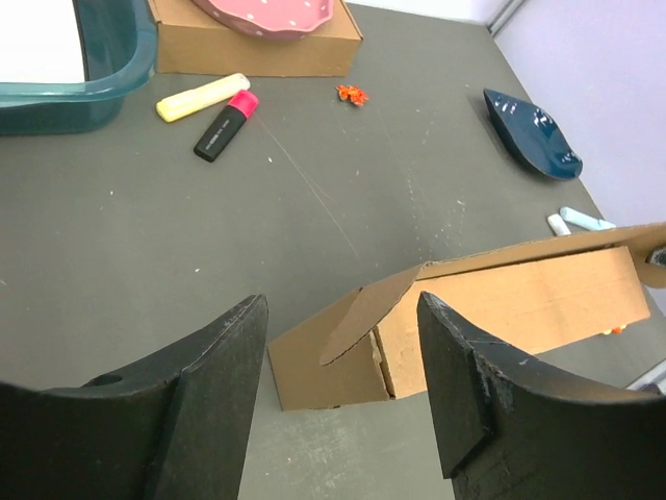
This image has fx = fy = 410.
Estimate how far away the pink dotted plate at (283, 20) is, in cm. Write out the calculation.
True size ≈ 13.4 cm
Opposite edges: (215, 19), (329, 19)
Size in the image = 329 - 215 = 114 px
Distance from the camera = focal length × true size / size in the image = 410 × 13.4 / 114 = 48.2 cm
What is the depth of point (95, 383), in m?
0.074
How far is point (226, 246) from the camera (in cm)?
39.9
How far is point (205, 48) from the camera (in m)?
0.448
